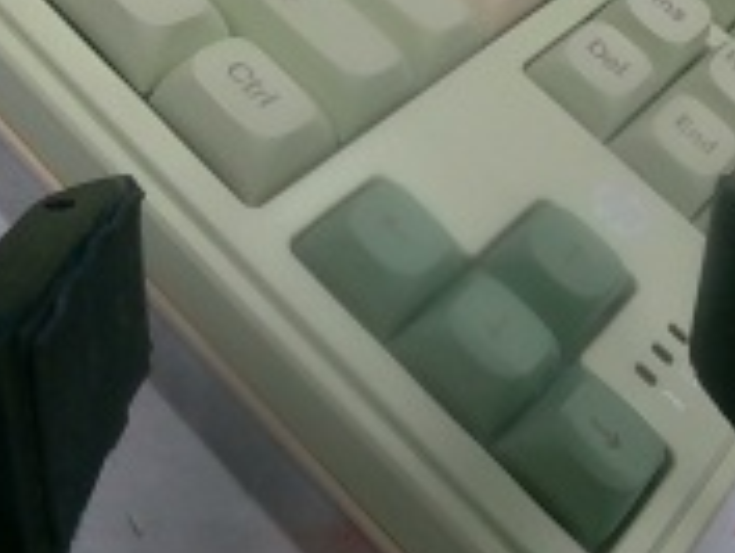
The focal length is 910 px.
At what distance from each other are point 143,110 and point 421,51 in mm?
45

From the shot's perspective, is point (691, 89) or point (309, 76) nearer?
point (309, 76)

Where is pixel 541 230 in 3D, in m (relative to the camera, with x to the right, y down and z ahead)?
(0.025, -0.007, 0.132)

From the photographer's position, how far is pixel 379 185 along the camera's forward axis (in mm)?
130

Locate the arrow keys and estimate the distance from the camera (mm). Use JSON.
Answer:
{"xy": [492, 326], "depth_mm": 120}

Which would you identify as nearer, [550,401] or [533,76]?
[550,401]

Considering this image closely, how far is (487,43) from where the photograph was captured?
0.156m

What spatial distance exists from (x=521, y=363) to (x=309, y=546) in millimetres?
40

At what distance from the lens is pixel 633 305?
13.8 centimetres

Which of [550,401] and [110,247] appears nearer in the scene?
[110,247]

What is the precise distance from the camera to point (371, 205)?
0.411 feet

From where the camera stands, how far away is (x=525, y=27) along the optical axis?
159 mm

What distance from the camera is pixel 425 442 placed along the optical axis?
4.61 inches

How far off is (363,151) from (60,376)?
0.237 ft

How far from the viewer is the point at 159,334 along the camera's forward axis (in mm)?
136

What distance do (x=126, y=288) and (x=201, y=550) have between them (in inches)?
1.88

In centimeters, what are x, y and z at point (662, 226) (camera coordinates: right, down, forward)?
(4.8, -0.8, 14.7)

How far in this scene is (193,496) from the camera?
126 millimetres
